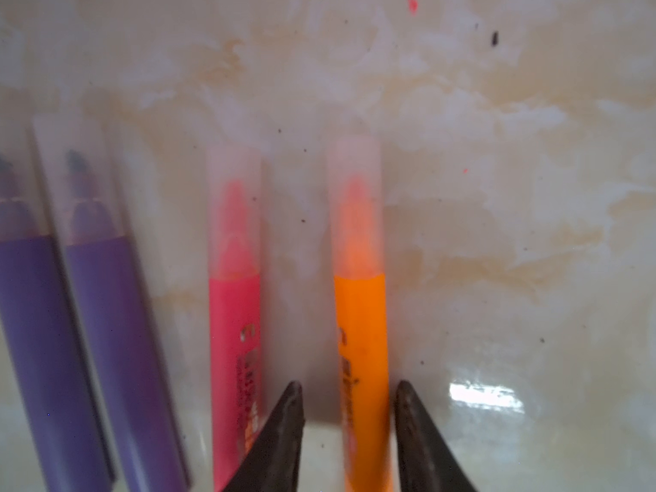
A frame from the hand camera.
Q: If you guide a person facing the camera toward the purple pen @ column 95, row 242 by clock directions, with 12 straight ahead, is it closer to 9 o'clock or 3 o'clock?
A: 3 o'clock
Q: If the image were wrongly displayed as its mirror image, which way would one look from the purple pen @ column 95, row 242 to find the pink pen @ column 235, row 163, left or right?
A: left
Q: Suppose a gust pushed the pink pen @ column 235, row 163 rightward in the camera's view. Would that bring it nearer to the orange pen @ column 352, row 157 side to side?
A: yes
Q: In a y-up frame laid over the photo, is the y component of the offset vector from the purple pen @ column 95, row 242 toward the pink pen @ column 235, row 163 negative or positive?
A: positive
